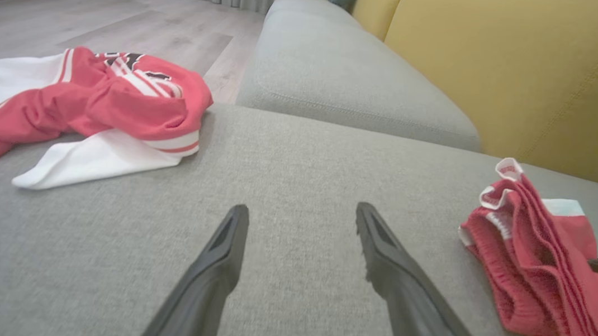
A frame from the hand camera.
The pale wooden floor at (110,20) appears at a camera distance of 185.5 centimeters.
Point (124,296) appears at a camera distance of 14.0 centimeters.
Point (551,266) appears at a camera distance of 15.0 centimeters.
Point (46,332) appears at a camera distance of 11.9 centimeters.
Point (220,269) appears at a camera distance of 7.4 centimeters.
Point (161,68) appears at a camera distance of 30.8 centimeters.
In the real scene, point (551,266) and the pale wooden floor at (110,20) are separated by 244.9 centimeters, point to point.
